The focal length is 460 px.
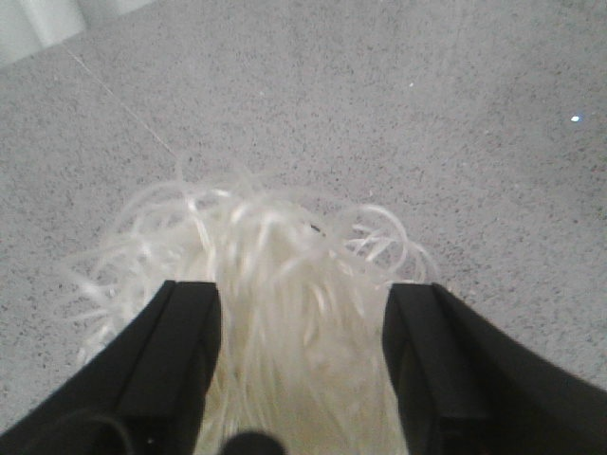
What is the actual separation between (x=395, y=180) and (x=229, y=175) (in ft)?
0.389

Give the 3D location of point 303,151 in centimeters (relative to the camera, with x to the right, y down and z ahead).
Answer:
(0.0, -4.1, 34.7)

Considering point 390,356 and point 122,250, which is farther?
point 122,250

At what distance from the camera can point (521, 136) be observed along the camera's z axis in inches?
13.81

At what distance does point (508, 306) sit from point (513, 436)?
0.212 metres

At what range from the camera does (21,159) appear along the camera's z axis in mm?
348

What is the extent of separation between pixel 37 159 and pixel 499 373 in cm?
36.1

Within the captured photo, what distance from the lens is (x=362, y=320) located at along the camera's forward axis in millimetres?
187

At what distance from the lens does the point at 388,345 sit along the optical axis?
4.36 inches

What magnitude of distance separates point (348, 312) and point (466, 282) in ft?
0.393

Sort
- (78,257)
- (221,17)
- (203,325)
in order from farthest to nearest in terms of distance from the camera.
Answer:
(221,17) → (78,257) → (203,325)

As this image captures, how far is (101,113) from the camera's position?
379mm

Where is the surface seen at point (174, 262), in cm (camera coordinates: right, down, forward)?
(-7.1, 3.0, 25.2)

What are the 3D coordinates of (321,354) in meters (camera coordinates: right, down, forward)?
(0.006, 0.055, 0.173)

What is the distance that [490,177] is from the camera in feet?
1.069

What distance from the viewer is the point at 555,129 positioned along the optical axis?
354 millimetres

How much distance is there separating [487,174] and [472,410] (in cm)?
27.6

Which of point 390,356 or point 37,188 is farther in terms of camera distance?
point 37,188

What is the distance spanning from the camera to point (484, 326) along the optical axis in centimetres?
9.1

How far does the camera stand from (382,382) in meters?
0.176

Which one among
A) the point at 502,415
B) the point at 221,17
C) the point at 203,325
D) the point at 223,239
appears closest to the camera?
the point at 502,415

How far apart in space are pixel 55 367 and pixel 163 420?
0.709ft

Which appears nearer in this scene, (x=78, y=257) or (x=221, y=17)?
(x=78, y=257)
